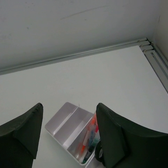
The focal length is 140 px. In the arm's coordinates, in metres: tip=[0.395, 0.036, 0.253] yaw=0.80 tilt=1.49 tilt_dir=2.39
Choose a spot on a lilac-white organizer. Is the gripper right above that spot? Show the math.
Lilac-white organizer: pixel (66, 120)
Spot straight below the gripper: (89, 148)
Error right in the image ≈ -0.045 m
Error up in the image ≈ 0.058 m
Image right, in the arm's axes = (cos(yaw), sin(yaw)) = (cos(0.80), sin(0.80)) = (0.697, 0.717)
Image up, in the arm's axes = (-sin(yaw), cos(yaw)) = (-0.717, 0.697)
Move = error right × image right + error up × image up = -0.045 × (0.697, 0.717) + 0.058 × (-0.717, 0.697) = (-0.073, 0.008) m
Goal = tip + move = (0.395, 0.036) + (-0.073, 0.008) = (0.322, 0.044) m
Distance to move = √((-0.073)² + 0.008²) = 0.073 m
Lined up (within 0.02 m)? 0.073 ≥ 0.02, so no
